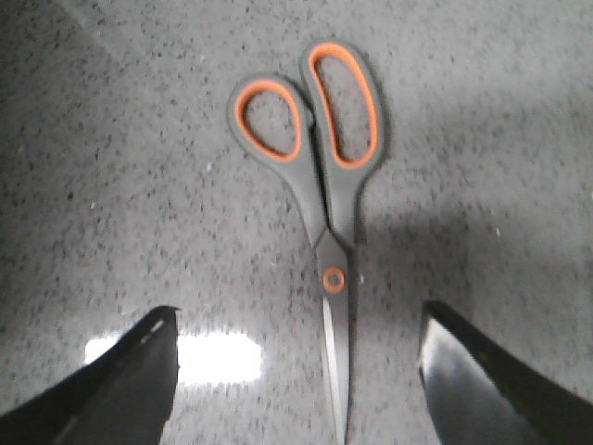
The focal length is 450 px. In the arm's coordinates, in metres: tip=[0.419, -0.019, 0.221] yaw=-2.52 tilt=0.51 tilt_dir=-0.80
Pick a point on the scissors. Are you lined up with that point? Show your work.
Scissors: at (324, 180)
Where the gripper would land: (319, 307)
Gap right in the image ~ 0.005 m
Gap up in the image ~ 0.063 m
Image right, in the arm's axes = (cos(yaw), sin(yaw)) = (cos(-2.52), sin(-2.52)) = (-0.813, -0.582)
Image up, in the arm's axes = (-sin(yaw), cos(yaw)) = (0.582, -0.813)
Move = gap right * image right + gap up * image up = 0.005 * (-0.813, -0.582) + 0.063 * (0.582, -0.813) = (0.033, -0.054) m
Goal = tip + move = (0.419, -0.019) + (0.033, -0.054) = (0.452, -0.073) m
Length of the move = sqrt(0.033**2 + (-0.054)**2) = 0.063 m
Lined up (within 0.02 m)? 0.063 >= 0.02, so no
